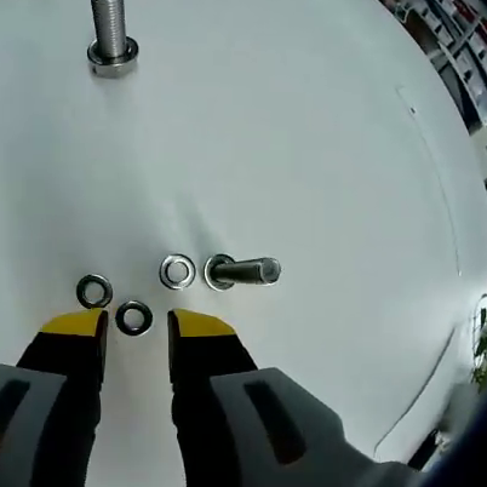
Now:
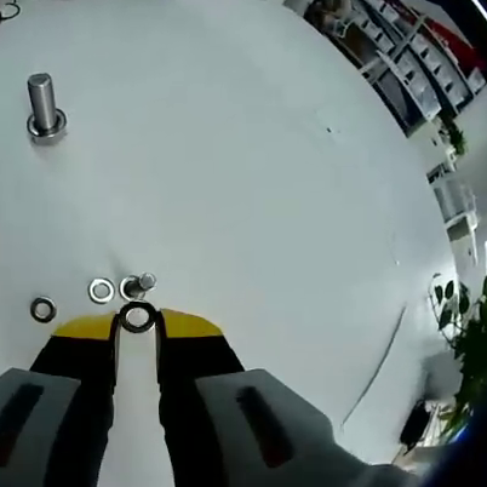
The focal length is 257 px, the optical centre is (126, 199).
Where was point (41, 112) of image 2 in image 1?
[107, 33]
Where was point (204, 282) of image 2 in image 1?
[298, 270]
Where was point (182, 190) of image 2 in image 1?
[280, 150]
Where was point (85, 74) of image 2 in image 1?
[156, 9]
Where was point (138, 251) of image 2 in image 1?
[227, 222]
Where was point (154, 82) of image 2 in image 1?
[237, 25]
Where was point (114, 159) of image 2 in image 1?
[198, 101]
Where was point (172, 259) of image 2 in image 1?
[267, 237]
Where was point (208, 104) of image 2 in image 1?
[299, 57]
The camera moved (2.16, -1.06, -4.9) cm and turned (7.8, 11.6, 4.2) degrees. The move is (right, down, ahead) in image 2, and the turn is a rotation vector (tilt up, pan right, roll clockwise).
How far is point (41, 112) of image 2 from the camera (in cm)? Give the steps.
In image 1: (107, 33)
Lens distortion: too large to triangulate
Depth ~ 19.3 cm
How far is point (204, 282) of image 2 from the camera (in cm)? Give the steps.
In image 1: (298, 270)
Lens distortion: too large to triangulate
Depth ~ 19.2 cm
